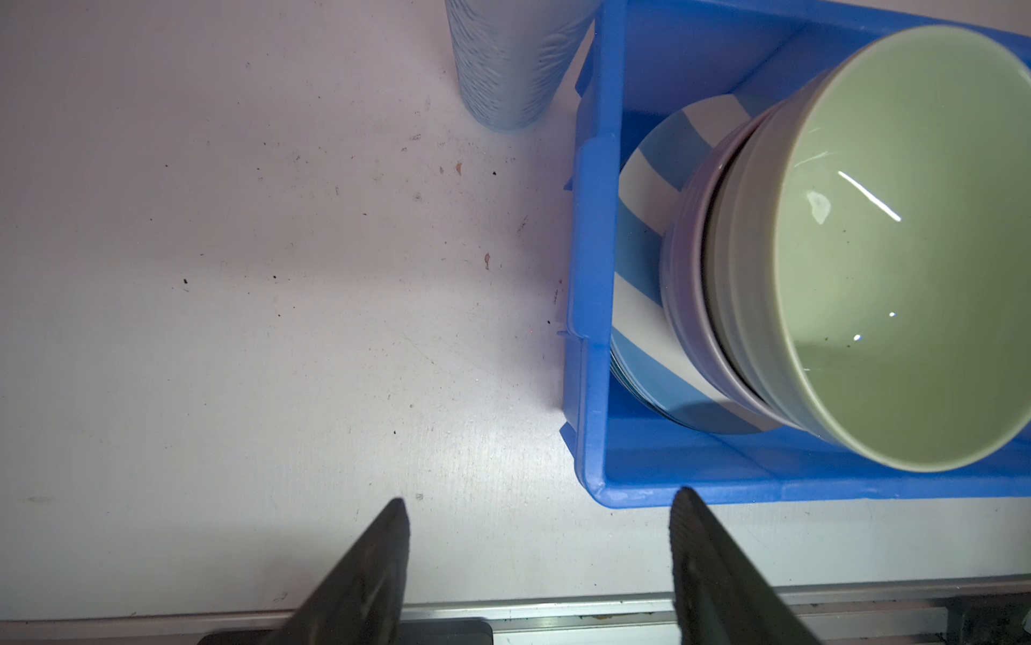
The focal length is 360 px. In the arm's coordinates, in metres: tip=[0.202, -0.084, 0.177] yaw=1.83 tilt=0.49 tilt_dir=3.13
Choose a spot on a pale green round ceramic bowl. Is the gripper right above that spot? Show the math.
Pale green round ceramic bowl: pixel (868, 258)
Where the gripper would land: (480, 393)
Gap right in the picture ≈ 0.197 m
Gap up in the picture ≈ 0.079 m
Picture right, in the arm's axes = (cos(yaw), sin(yaw)) = (cos(1.83), sin(1.83)) = (-0.256, 0.967)
Picture up, in the arm's axes = (-sin(yaw), cos(yaw)) = (-0.967, -0.256)
Move = gap right × picture right + gap up × picture up = 0.197 × (-0.256, 0.967) + 0.079 × (-0.967, -0.256) = (-0.127, 0.170) m
New position = tip + move = (0.202, -0.084) + (-0.127, 0.170) = (0.075, 0.086) m
Length of the move = √((-0.127)² + 0.170²) = 0.212 m
Lined up (within 0.02 m)? 0.212 ≥ 0.02, so no
